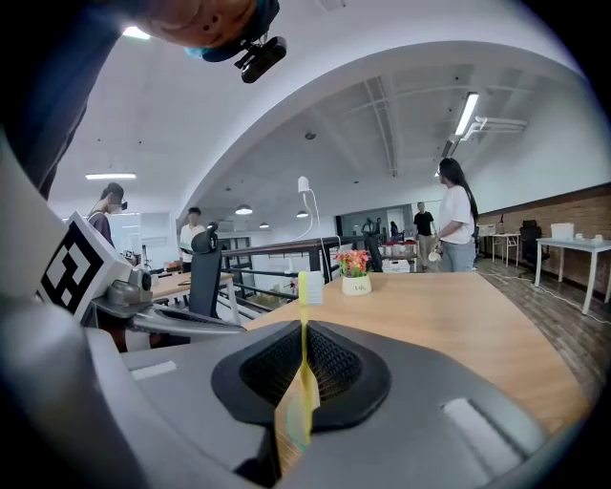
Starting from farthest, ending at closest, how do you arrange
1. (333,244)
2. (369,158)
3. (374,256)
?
(369,158)
(374,256)
(333,244)

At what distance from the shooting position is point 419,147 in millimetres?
2987

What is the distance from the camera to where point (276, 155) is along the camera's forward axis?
3221 mm

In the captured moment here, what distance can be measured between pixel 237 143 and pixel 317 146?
255.3 centimetres

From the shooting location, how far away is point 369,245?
123.3cm

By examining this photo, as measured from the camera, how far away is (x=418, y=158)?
11.458 ft

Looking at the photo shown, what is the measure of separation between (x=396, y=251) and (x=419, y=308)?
146.2cm

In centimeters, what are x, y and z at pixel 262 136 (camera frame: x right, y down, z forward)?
(-43.9, -113.9, 121.8)

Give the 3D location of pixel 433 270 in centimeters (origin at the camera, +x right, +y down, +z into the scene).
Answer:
(295.2, 52.1, 264.7)

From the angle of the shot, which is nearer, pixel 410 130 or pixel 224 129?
pixel 224 129

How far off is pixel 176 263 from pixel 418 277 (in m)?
3.15

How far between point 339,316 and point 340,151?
4.20 m

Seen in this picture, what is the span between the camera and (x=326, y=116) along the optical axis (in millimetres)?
2208

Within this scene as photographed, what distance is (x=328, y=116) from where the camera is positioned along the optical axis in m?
2.23

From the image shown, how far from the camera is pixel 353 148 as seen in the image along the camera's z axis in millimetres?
3303

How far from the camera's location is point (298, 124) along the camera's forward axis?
7.767ft

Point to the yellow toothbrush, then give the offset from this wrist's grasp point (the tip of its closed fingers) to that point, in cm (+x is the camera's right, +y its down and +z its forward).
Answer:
(303, 301), offset (0.5, -1.4, -0.3)

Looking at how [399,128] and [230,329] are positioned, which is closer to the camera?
[230,329]
